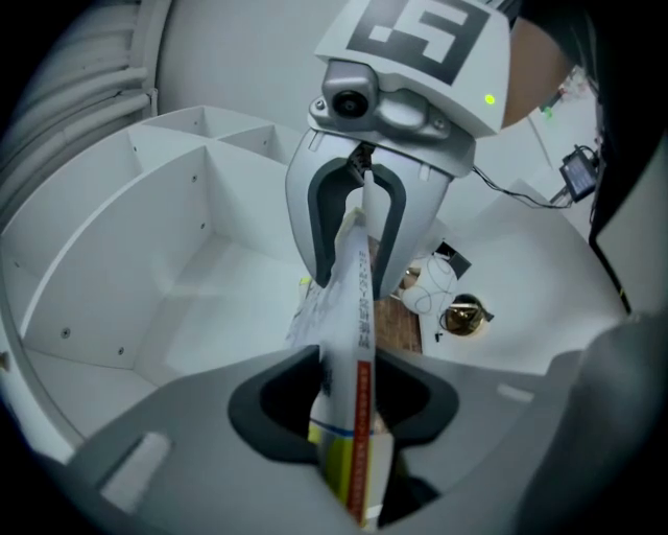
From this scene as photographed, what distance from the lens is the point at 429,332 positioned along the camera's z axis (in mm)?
513

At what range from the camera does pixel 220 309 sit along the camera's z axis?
28.8 centimetres

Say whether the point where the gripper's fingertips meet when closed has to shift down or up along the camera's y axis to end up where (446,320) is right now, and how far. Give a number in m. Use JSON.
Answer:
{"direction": "down", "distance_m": 0.137}

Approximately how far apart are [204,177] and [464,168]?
0.40 m

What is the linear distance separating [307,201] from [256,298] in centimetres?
30.6

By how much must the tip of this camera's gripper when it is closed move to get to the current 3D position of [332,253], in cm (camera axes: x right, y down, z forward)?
(-1.3, -6.4, 2.4)

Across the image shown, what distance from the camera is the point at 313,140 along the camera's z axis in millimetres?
100

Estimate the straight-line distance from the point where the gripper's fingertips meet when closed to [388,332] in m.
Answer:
0.49

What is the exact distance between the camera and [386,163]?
9.7 cm

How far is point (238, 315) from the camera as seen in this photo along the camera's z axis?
30.3 cm

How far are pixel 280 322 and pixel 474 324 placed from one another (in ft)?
1.83

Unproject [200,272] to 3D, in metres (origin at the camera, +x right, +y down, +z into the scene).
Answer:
(-0.319, 0.014, 0.300)

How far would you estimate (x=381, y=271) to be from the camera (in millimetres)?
117

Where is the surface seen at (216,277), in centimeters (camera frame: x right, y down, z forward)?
(-28.2, 2.6, 31.5)

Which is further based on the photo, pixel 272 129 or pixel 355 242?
pixel 272 129

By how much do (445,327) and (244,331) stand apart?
610mm

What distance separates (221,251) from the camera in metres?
0.35

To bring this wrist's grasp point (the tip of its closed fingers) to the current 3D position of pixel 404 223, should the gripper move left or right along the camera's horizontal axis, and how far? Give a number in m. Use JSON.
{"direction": "right", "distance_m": 0.039}

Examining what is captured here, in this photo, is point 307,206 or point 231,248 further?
point 231,248

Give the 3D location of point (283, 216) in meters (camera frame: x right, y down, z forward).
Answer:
(-0.114, -0.104, 0.312)

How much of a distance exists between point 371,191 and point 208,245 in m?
0.54

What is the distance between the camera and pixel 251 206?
0.30 meters

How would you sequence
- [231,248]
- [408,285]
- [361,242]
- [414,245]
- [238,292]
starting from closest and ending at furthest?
[414,245], [361,242], [408,285], [238,292], [231,248]

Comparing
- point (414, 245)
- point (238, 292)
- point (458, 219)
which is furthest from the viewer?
point (458, 219)

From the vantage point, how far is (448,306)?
278mm

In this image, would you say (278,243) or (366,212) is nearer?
(278,243)

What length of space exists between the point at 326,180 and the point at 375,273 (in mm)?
80
